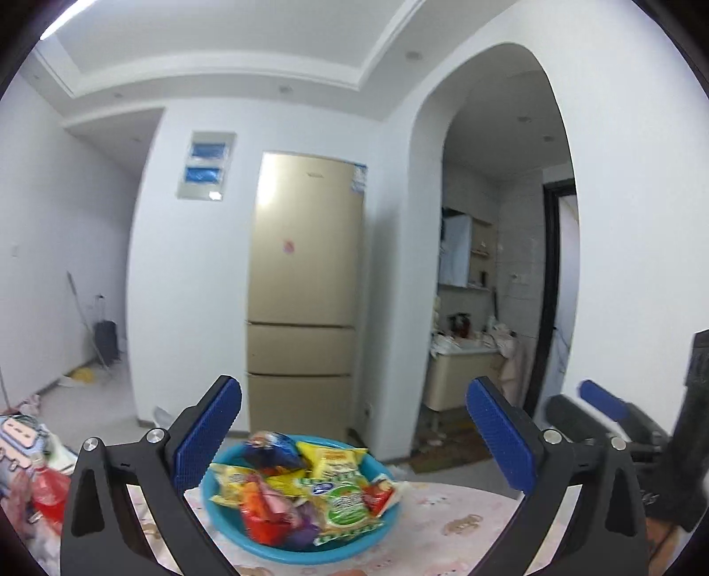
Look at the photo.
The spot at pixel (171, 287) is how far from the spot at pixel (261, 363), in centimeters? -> Roughly 86.1 cm
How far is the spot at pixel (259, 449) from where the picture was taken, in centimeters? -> Roughly 39.7 cm
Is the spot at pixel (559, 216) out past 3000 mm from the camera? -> No
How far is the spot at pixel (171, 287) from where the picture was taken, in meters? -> Roughly 1.454 m
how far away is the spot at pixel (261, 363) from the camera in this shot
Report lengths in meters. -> Roughly 1.197 m
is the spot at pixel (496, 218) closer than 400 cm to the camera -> Yes
